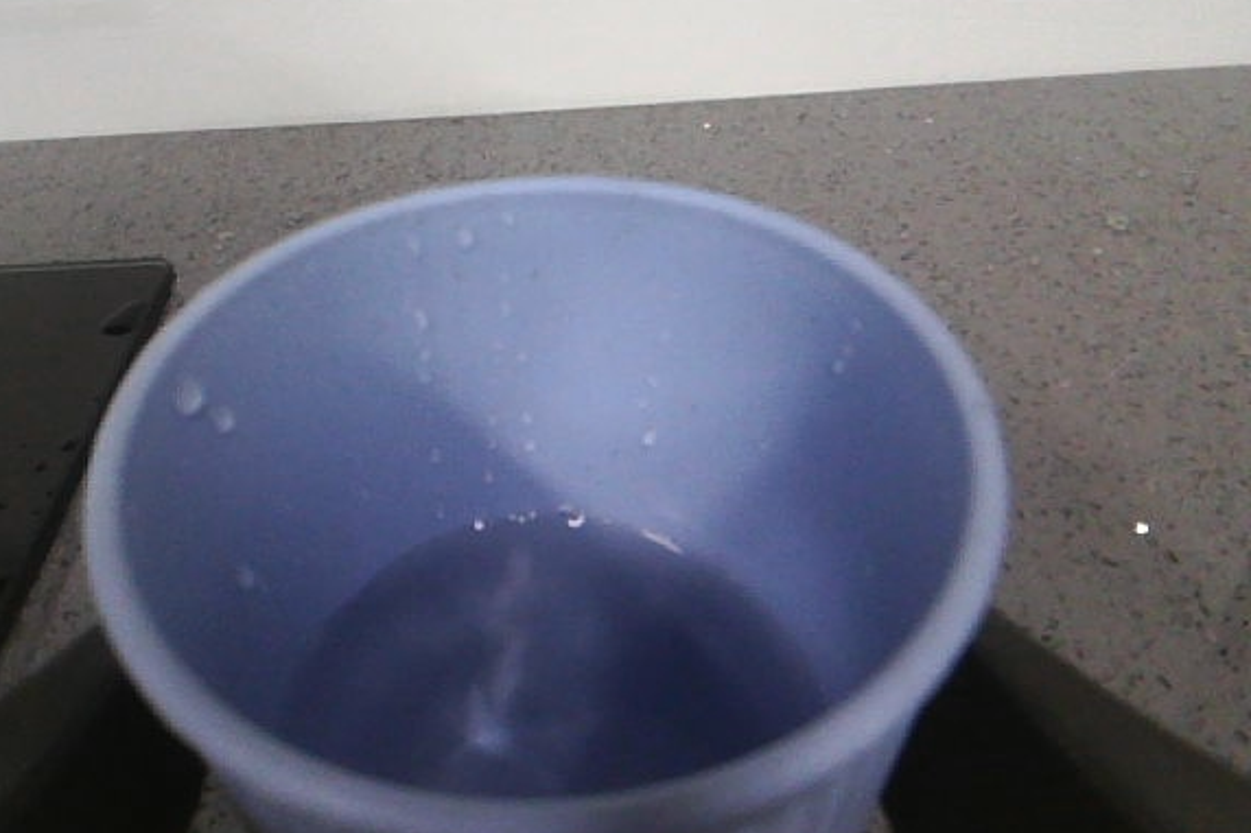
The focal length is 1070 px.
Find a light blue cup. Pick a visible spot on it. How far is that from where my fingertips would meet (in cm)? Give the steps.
Where the fingertips would meet: pixel (565, 637), depth ~ 11.7 cm
Light blue cup: pixel (679, 364), depth ~ 14.9 cm
Ahead = object depth - fingertip depth = 14.9 - 11.7 = 3.2 cm
Right of the fingertips ~ 1.6 cm
Down from the fingertips ~ -2.9 cm
Distance = sqrt(ahead**2 + right**2 + down**2) = sqrt(3.2**2 + 1.6**2 + (-2.9)**2) = 4.6 cm
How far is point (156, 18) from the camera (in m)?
0.391
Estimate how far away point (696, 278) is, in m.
0.142
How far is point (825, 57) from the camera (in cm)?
41.6
